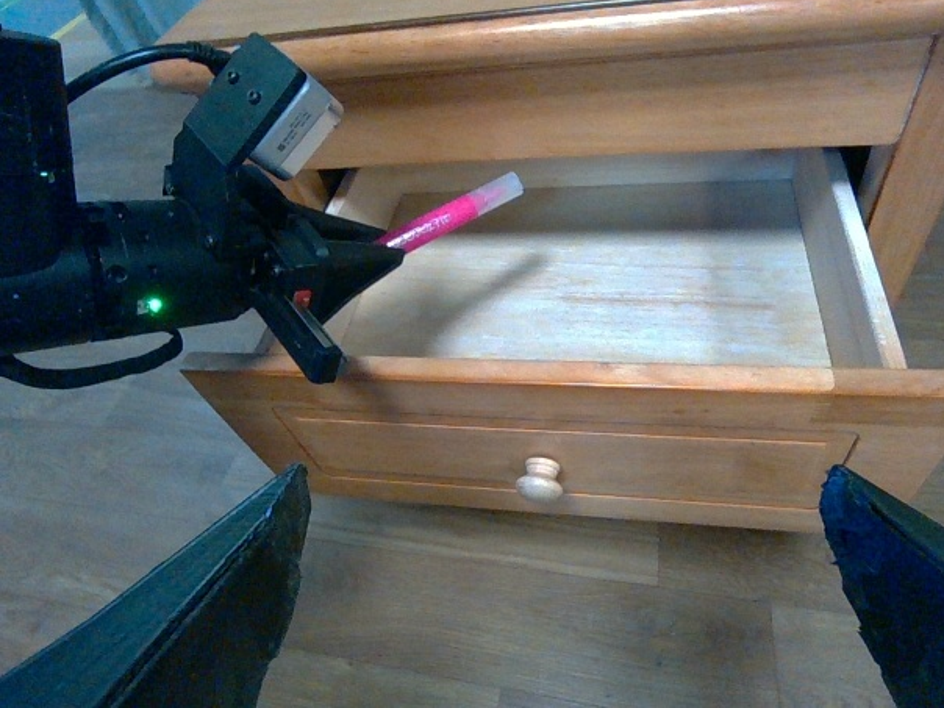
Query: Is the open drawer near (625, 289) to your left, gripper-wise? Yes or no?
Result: No
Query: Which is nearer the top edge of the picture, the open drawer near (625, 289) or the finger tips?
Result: The open drawer near (625, 289)
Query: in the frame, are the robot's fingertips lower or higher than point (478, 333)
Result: Lower
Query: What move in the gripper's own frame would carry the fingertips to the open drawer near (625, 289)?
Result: Right by 8.0 cm, down by 12.1 cm and forward by 32.7 cm
